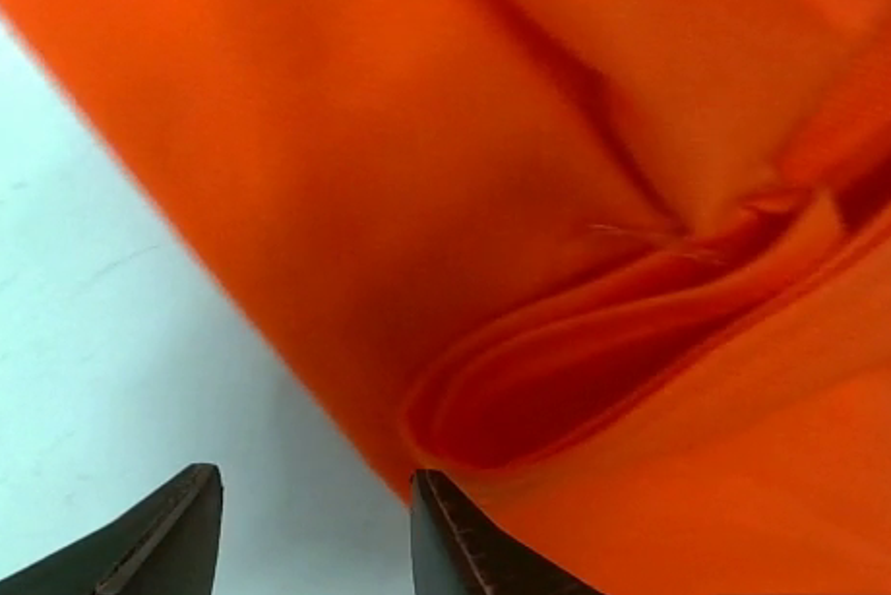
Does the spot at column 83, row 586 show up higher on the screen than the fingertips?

no

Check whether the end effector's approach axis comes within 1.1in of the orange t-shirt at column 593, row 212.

no

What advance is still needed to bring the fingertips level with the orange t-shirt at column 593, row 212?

0.043m

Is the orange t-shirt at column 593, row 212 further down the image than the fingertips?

no

